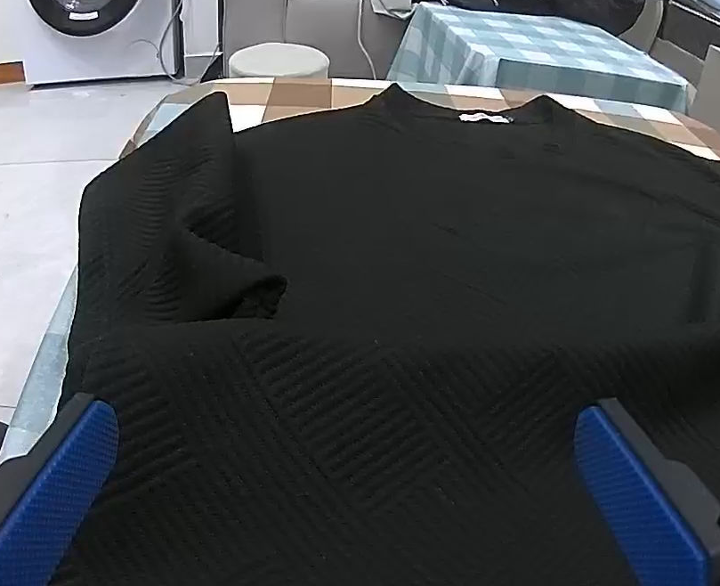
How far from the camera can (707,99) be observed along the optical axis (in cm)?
104.5

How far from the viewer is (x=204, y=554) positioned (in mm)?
220

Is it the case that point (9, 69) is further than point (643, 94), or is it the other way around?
point (9, 69)

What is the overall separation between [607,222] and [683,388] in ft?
0.702

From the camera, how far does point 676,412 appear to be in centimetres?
29.9

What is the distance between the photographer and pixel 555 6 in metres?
1.724

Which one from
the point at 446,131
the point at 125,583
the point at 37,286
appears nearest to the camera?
the point at 125,583

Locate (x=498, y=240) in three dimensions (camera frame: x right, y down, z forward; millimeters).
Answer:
(114, -42, 444)

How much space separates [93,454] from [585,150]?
0.601 meters

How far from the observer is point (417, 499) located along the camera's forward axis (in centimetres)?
25.6

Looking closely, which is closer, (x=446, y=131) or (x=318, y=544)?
(x=318, y=544)

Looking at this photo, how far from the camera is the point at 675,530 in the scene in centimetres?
7.7

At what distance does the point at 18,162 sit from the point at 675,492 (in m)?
1.910

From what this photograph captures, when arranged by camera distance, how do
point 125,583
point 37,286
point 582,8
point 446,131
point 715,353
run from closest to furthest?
point 125,583
point 715,353
point 446,131
point 37,286
point 582,8

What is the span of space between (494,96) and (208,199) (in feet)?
1.662

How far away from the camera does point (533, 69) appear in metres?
1.224

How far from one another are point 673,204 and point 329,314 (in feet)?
1.262

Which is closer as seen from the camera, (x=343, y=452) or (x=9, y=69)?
(x=343, y=452)

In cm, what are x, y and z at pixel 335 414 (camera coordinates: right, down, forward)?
(-1.2, 6.0, 26.9)

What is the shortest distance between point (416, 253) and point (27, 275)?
109.5cm

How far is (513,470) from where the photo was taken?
0.270 metres

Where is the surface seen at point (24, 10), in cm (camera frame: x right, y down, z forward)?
(-145.2, -119.7, 183.6)

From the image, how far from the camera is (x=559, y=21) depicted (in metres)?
1.665
